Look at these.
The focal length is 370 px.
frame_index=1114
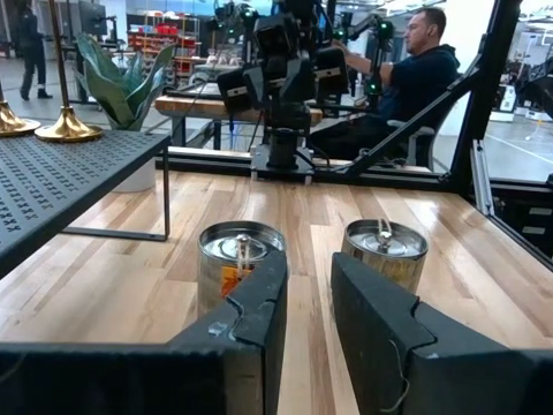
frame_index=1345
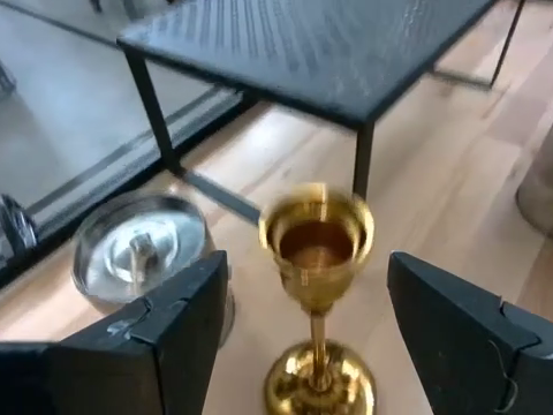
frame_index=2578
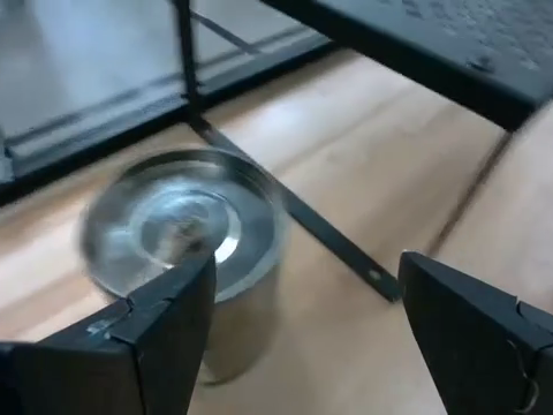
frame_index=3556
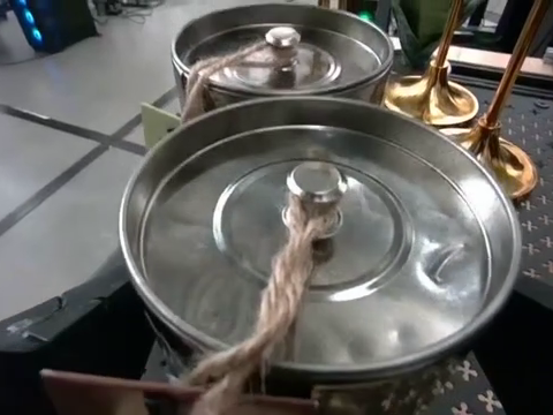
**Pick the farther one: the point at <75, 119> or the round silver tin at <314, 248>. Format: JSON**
{"value": "point at <75, 119>"}

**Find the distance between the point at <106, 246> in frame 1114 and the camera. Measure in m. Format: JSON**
{"value_m": 0.485}

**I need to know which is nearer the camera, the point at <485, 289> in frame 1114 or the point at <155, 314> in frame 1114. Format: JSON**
{"value": "point at <155, 314> in frame 1114"}

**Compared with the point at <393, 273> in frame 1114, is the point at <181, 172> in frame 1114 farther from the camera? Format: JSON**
{"value": true}

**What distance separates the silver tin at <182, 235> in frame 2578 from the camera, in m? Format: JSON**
{"value_m": 0.135}

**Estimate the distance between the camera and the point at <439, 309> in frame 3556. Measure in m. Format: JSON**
{"value_m": 0.079}

